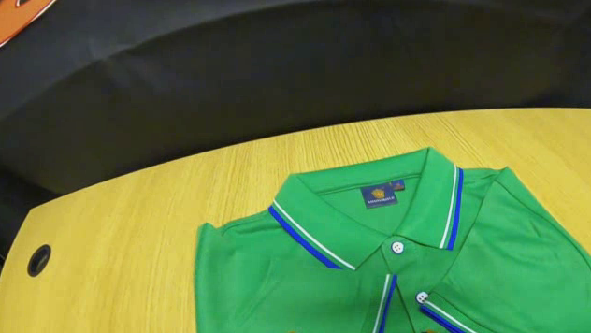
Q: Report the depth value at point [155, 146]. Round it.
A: About 0.38 meters from the camera.
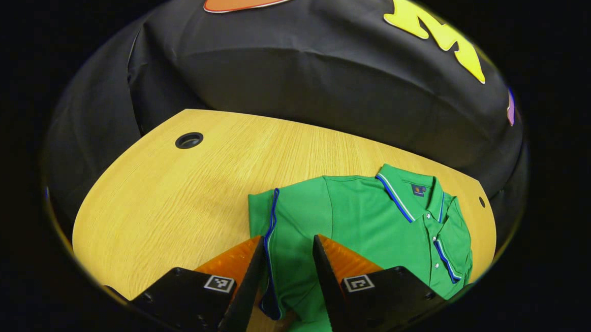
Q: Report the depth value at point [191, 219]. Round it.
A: About 0.14 meters from the camera.
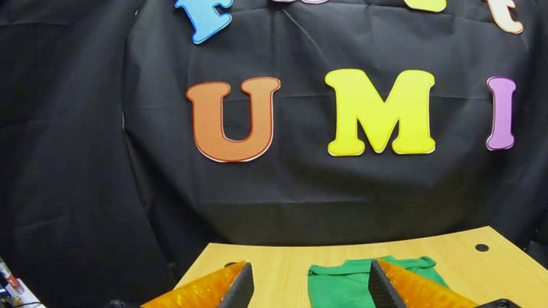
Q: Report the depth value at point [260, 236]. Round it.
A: About 0.77 meters from the camera.
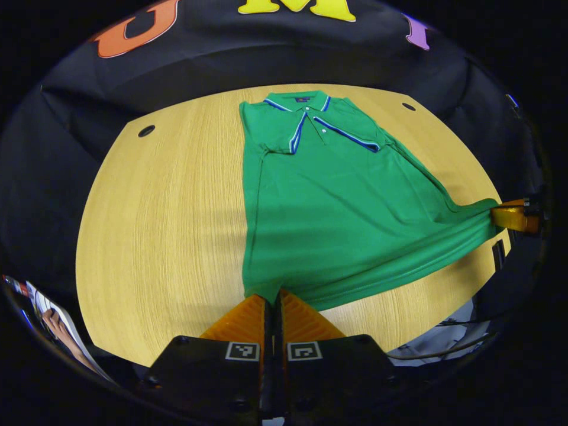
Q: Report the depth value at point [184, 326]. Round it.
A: About 0.17 meters from the camera.
